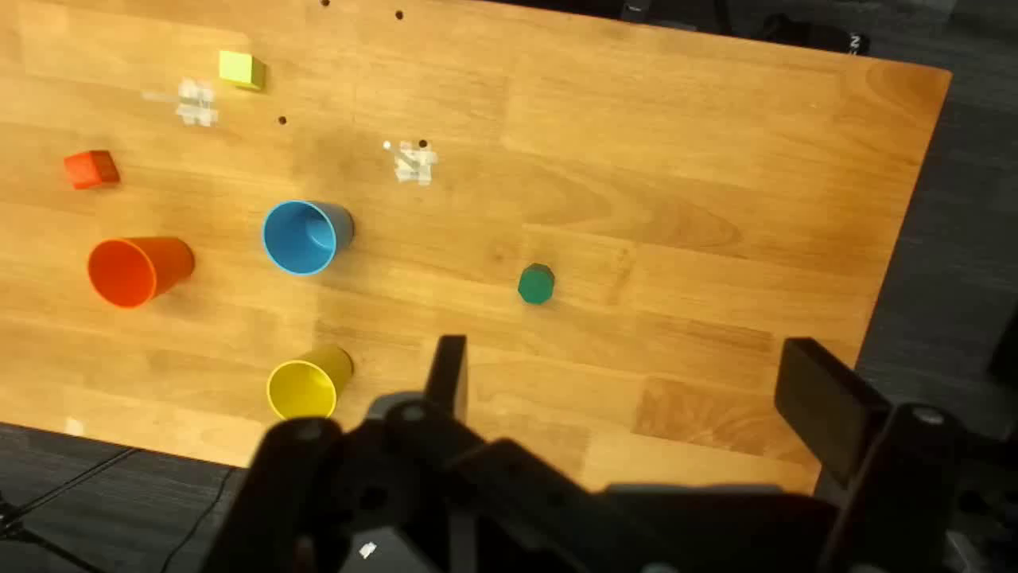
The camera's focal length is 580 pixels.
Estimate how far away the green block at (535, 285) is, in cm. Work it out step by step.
True size ≈ 4.6 cm
Opposite edges: (533, 305), (539, 263)
Size in pixels = √((539 - 533)² + (305 - 263)²) = 42 px
Distance from the camera = focal length × true size / size in pixels = 580 × 4.6 / 42 = 63.5 cm
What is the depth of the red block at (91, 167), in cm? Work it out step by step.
True size ≈ 4.2 cm
Opposite edges: (89, 150), (94, 189)
Size in pixels = √((94 - 89)² + (189 - 150)²) = 39 px
Distance from the camera = focal length × true size / size in pixels = 580 × 4.2 / 39 = 62.5 cm
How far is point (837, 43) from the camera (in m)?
1.205
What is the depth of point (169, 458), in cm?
161.1
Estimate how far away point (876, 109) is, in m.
0.602
